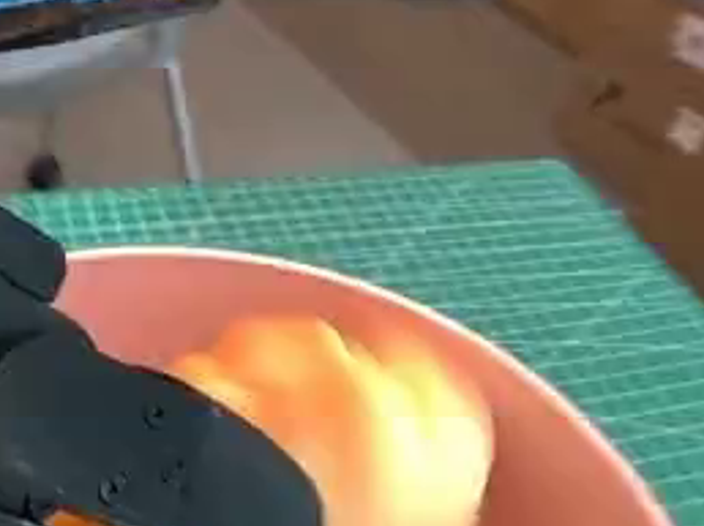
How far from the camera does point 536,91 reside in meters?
1.99

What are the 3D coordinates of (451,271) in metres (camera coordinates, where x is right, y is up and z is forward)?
(0.040, -0.003, 0.451)

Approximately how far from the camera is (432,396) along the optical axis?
0.26 meters

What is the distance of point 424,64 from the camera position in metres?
2.00

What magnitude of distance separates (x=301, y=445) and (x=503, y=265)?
24.3 centimetres

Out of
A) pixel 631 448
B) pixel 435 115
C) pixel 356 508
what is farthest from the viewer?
pixel 435 115

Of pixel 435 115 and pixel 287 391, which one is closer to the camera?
pixel 287 391

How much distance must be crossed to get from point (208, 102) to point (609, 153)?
71.2 cm

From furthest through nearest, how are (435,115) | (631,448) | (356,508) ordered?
(435,115) → (631,448) → (356,508)

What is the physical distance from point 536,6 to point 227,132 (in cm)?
88.5

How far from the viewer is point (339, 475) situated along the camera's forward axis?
0.23 m

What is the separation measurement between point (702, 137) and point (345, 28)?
2.467 feet

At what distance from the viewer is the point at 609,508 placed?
24.3 cm

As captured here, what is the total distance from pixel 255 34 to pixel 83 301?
1789 mm

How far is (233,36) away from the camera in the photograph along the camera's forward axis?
6.448 feet

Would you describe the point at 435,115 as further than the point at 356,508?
Yes

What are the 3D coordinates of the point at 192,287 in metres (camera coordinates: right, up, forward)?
(-0.041, -0.006, 0.275)

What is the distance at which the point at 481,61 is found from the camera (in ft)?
6.74

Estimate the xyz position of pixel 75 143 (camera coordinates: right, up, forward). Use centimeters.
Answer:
(-38.5, 16.7, 145.7)

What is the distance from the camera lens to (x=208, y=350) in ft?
0.91

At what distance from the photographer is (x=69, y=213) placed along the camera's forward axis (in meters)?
0.43

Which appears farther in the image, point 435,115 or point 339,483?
point 435,115

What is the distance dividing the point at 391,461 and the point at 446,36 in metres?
1.96
